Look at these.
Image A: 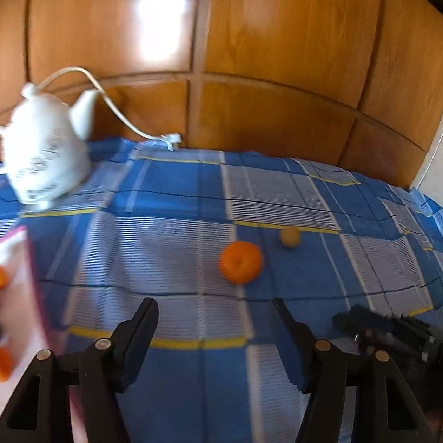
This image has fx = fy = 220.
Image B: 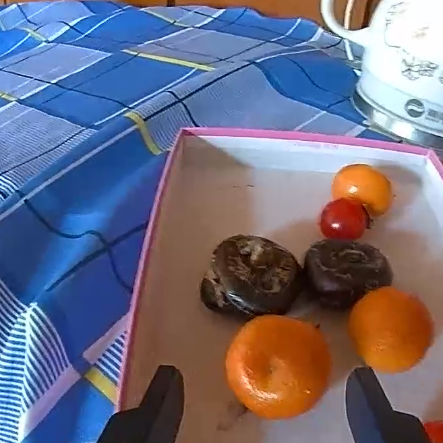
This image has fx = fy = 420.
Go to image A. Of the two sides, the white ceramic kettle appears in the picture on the left.
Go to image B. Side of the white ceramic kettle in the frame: right.
